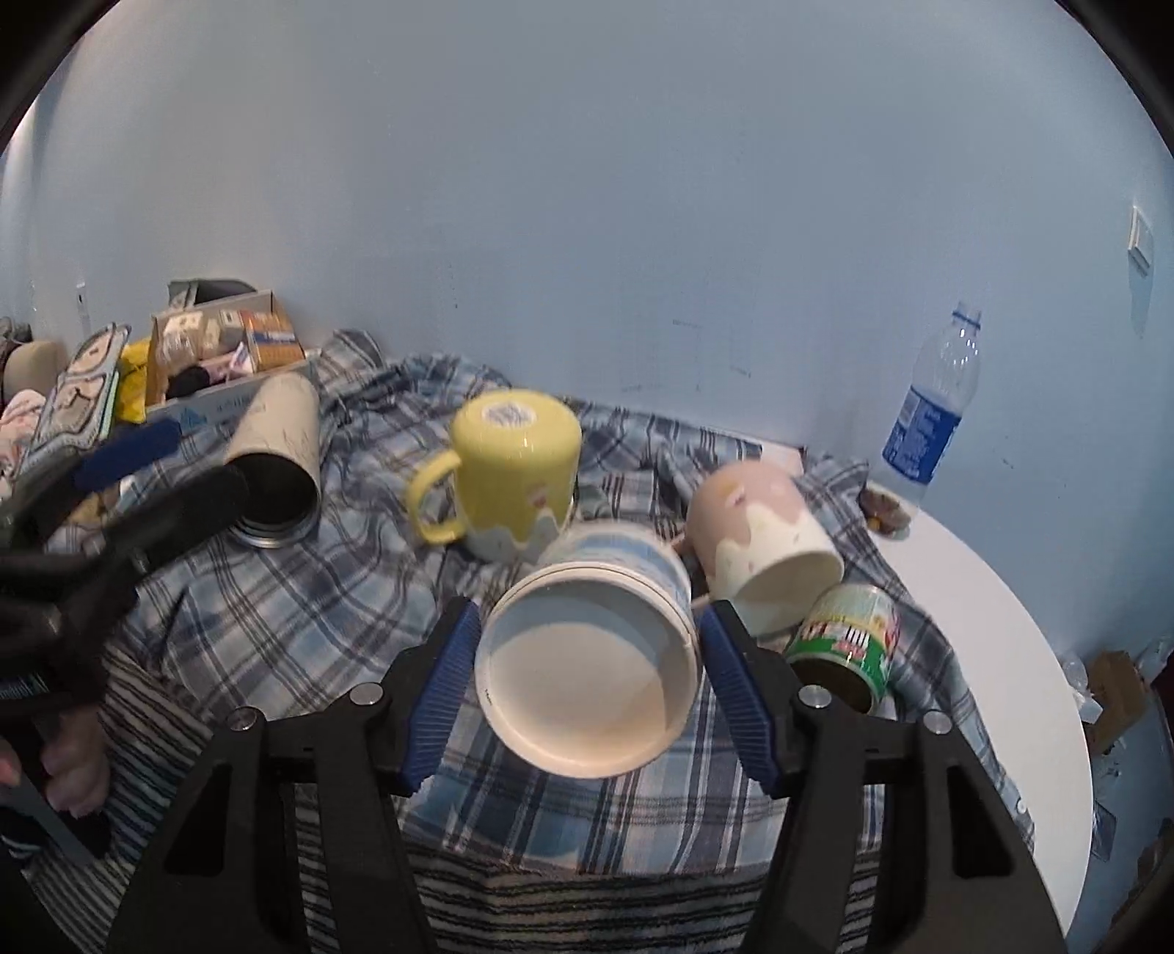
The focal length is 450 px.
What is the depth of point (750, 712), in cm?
7.6
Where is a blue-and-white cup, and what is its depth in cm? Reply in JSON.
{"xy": [595, 646], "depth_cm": 10.9}
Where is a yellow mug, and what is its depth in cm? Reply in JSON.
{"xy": [507, 470], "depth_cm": 25.5}
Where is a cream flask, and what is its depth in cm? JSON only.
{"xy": [279, 470], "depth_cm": 28.1}
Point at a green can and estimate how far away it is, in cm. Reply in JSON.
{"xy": [852, 646], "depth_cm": 19.0}
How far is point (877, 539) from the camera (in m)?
0.372
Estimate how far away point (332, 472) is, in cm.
32.0
